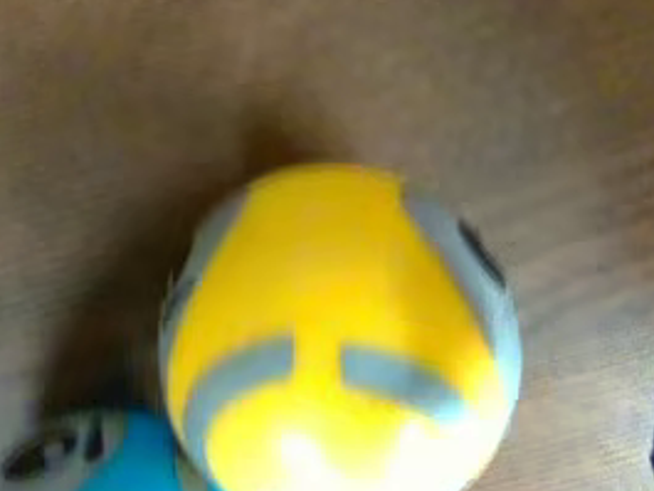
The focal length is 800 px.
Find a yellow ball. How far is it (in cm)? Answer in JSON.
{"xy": [339, 321], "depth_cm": 11.2}
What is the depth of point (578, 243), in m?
0.170
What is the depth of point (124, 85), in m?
0.160
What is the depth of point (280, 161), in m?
0.164
